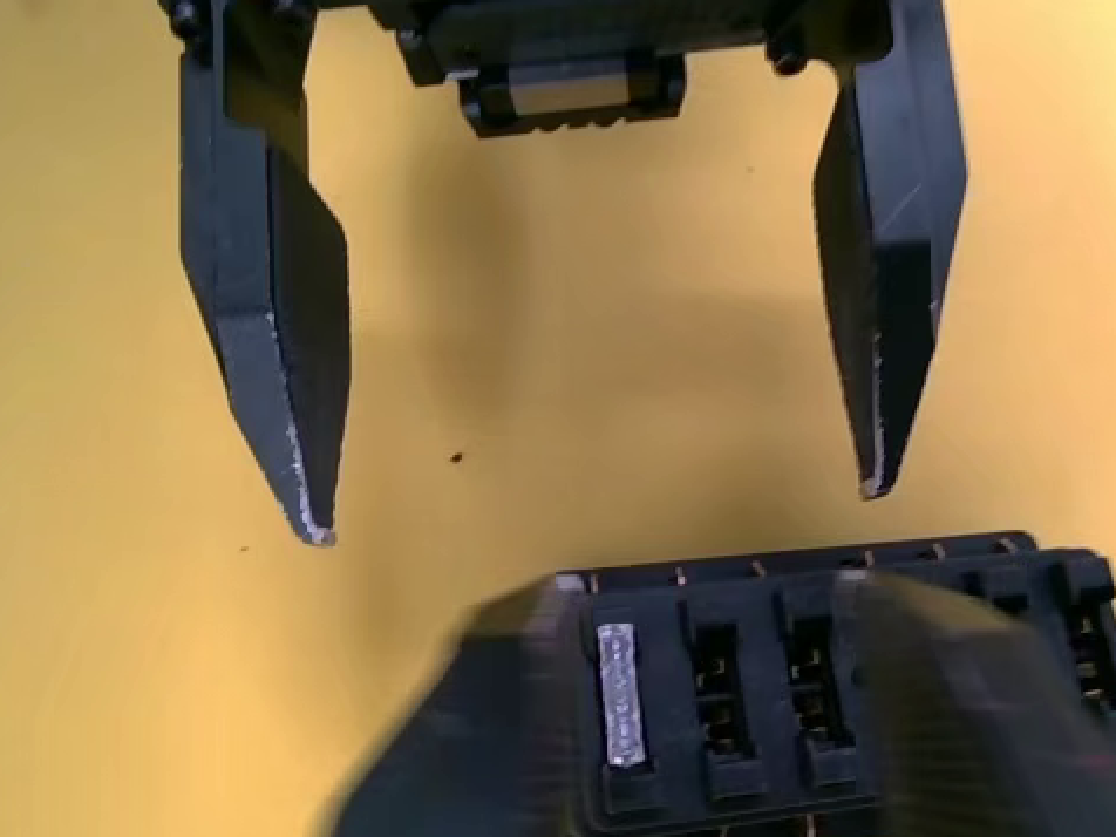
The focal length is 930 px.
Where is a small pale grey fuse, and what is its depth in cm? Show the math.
Location: (617, 636)
Edge pixels: (615, 623), (627, 768)
Apparent size = sqrt((627 - 615)^2 + (768 - 623)^2) = 145 px
True size: about 2.0 cm
Depth = focal length * true size / apparent size = 930 * 2.0 / 145 = 12.8 cm
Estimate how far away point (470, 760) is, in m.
0.066
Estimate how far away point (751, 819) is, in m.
0.134
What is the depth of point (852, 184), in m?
0.121
